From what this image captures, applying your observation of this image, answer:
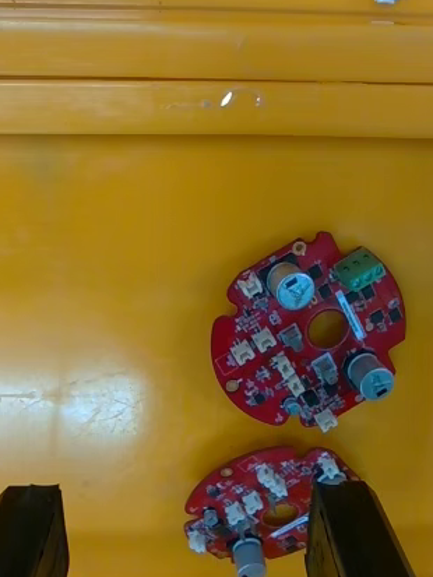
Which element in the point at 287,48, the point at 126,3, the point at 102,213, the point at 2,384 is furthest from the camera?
the point at 2,384

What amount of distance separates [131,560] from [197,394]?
0.394 ft

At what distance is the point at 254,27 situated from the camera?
14.4 cm

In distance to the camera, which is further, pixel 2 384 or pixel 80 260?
pixel 2 384

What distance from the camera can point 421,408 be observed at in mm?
286

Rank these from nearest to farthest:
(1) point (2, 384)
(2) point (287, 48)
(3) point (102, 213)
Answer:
(2) point (287, 48) < (3) point (102, 213) < (1) point (2, 384)

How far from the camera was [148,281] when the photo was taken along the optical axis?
24.3cm

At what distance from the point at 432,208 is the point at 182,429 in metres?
0.158

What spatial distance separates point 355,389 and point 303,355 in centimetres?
3.3

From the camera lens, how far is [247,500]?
28.5 cm

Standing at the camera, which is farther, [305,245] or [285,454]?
[285,454]

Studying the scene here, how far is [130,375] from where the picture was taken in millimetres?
264

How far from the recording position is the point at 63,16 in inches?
7.35

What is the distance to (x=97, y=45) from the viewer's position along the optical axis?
0.143 metres

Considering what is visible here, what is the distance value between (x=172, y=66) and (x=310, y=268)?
0.387 ft

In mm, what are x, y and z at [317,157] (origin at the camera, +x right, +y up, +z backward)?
(41, 54, -224)

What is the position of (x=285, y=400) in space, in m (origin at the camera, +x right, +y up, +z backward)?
(0.032, -0.051, -0.260)

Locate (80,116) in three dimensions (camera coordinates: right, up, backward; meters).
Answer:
(-0.038, 0.049, -0.150)

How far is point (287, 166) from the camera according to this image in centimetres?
22.5

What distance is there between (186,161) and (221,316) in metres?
0.068

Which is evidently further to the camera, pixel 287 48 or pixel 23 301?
pixel 23 301

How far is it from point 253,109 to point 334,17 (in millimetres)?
72

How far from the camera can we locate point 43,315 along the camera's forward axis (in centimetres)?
24.6
